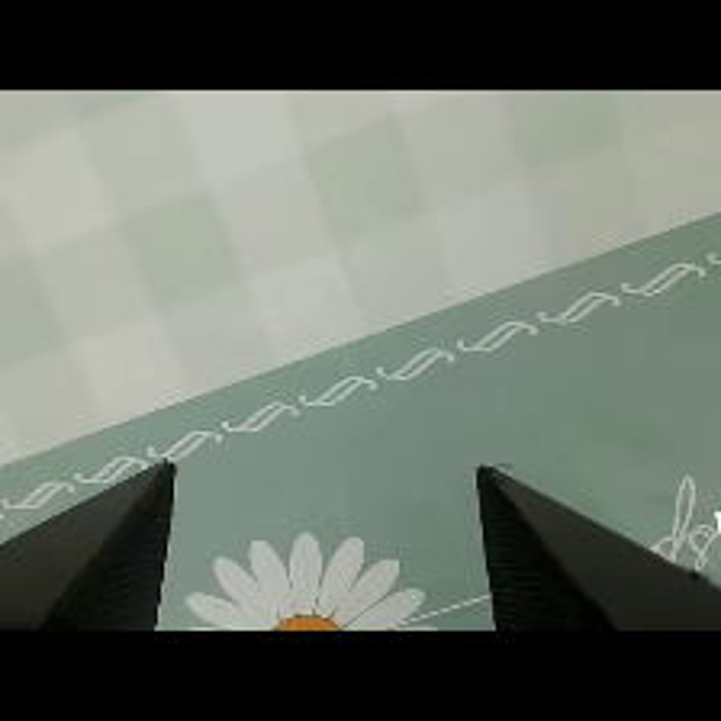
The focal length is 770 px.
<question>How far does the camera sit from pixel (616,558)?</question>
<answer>8.7 cm</answer>
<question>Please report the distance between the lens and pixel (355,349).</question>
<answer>31.7 cm</answer>
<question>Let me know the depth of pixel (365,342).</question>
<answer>31.6 cm</answer>
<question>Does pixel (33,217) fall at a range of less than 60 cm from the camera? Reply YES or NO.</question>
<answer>YES</answer>
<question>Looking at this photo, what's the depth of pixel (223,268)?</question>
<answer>30.7 cm</answer>
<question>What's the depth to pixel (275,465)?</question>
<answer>33.0 cm</answer>
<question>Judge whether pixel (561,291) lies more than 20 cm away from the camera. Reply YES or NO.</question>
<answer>YES</answer>
